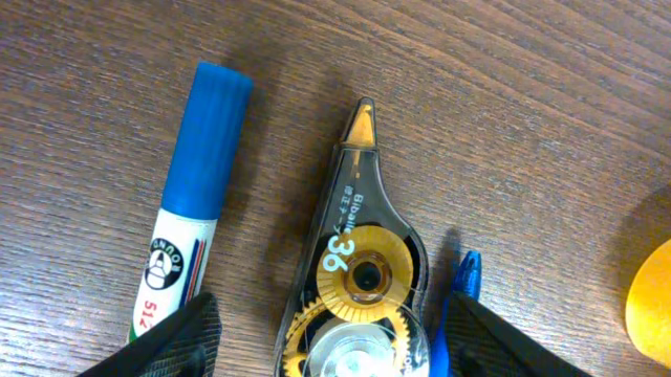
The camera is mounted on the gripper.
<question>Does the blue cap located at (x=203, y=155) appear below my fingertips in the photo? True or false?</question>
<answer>false</answer>
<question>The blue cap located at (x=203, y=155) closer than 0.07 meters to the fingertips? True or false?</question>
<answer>true</answer>
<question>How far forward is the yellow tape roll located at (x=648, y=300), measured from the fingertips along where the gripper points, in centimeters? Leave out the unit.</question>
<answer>2.3</answer>
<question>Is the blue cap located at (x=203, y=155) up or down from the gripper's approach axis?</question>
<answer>up</answer>
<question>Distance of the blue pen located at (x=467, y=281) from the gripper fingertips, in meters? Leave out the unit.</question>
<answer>0.045</answer>
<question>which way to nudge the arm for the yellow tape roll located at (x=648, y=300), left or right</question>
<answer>right</answer>
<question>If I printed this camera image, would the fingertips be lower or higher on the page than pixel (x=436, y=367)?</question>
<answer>higher</answer>
